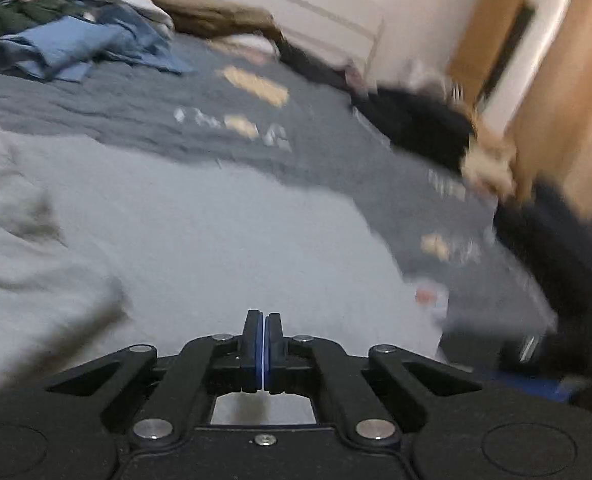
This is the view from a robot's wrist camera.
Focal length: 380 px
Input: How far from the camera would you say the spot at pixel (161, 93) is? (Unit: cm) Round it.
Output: 57 centimeters
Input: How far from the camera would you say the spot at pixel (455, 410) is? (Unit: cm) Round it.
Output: 6 centimeters
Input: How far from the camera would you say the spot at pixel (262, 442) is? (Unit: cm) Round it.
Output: 6 centimeters
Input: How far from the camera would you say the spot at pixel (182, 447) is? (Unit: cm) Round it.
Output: 6 centimeters
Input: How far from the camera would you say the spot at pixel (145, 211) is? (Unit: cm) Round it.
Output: 26 centimeters
